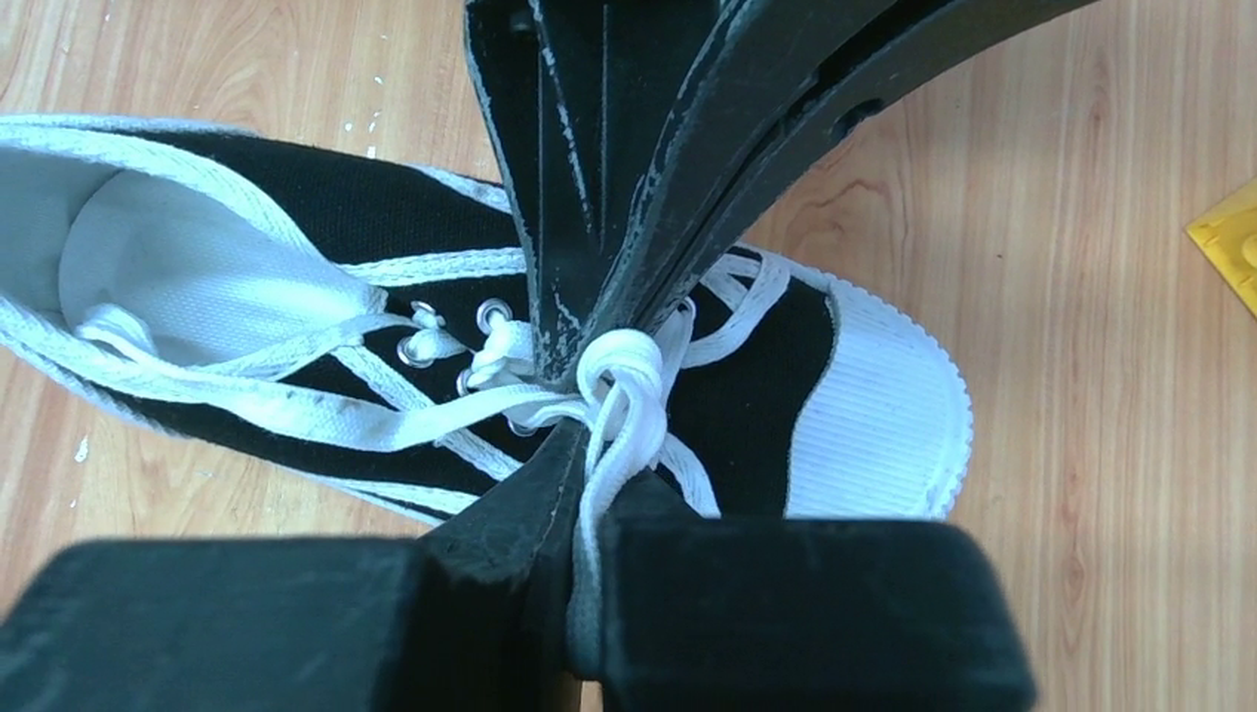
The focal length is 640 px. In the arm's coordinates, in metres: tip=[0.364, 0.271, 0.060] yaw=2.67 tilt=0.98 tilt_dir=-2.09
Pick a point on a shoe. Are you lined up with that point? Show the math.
Shoe: pixel (264, 289)
Going straight down, the gripper lands at: (595, 427)
Gap right in the image ≈ -0.081 m
Gap up in the image ≈ 0.034 m
Image right, in the arm's axes = (cos(yaw), sin(yaw)) = (cos(2.67), sin(2.67)) = (-0.891, 0.454)
Image up, in the arm's axes = (-sin(yaw), cos(yaw)) = (-0.454, -0.891)
Move = gap right · image right + gap up · image up = -0.081 · (-0.891, 0.454) + 0.034 · (-0.454, -0.891) = (0.057, -0.067) m
New position = tip + move = (0.364, 0.271) + (0.057, -0.067) = (0.421, 0.204) m
Length of the move = √(0.057² + (-0.067)²) = 0.088 m
Lined up (within 0.02 m)? 0.088 ≥ 0.02, so no
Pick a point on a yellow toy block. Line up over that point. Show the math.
Yellow toy block: pixel (1223, 230)
Going straight down, the gripper lands at: (595, 427)
Gap right in the image ≈ 0.191 m
Gap up in the image ≈ 0.058 m
Image right, in the arm's axes = (cos(yaw), sin(yaw)) = (cos(2.67), sin(2.67)) = (-0.891, 0.454)
Image up, in the arm's axes = (-sin(yaw), cos(yaw)) = (-0.454, -0.891)
Move = gap right · image right + gap up · image up = 0.191 · (-0.891, 0.454) + 0.058 · (-0.454, -0.891) = (-0.197, 0.035) m
New position = tip + move = (0.364, 0.271) + (-0.197, 0.035) = (0.167, 0.306) m
Length of the move = √((-0.197)² + 0.035²) = 0.200 m
Already lined up (within 0.02 m)? 0.200 ≥ 0.02, so no
